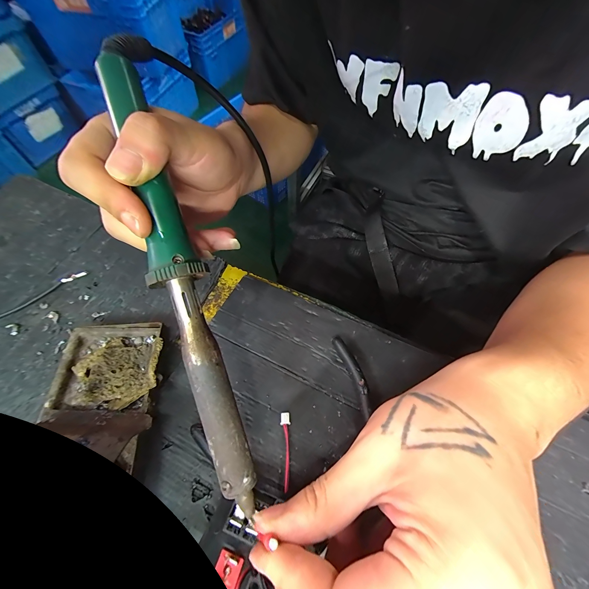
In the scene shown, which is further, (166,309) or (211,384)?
(166,309)

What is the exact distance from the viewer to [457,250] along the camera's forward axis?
318 mm

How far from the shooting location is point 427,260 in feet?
1.039

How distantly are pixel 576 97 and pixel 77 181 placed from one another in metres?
0.284

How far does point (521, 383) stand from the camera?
125 mm

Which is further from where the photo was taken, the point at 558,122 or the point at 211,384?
the point at 558,122

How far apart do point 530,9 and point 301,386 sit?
265 mm

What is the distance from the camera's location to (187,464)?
0.606 feet

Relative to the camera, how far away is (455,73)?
18.5cm

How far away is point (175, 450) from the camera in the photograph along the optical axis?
188mm

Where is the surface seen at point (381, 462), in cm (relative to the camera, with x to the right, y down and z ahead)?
(3.6, 6.9, 10.8)

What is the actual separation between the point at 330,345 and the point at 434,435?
12.4 centimetres

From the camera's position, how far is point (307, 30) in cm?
22.5

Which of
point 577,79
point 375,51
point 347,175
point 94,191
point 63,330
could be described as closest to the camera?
point 94,191

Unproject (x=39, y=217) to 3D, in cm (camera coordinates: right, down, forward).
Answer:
(-26.4, -8.0, 27.2)

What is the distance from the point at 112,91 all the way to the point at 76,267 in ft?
0.606

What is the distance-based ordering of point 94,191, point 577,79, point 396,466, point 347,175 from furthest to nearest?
point 347,175
point 577,79
point 94,191
point 396,466

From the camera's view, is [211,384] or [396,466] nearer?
[396,466]

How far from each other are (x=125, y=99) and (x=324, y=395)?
227 mm

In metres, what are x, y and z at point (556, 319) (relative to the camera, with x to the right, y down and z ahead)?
(0.163, 0.016, 0.163)

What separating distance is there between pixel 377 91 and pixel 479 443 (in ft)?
0.901

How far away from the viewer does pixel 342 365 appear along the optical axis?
0.217m

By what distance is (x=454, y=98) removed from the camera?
0.198 metres
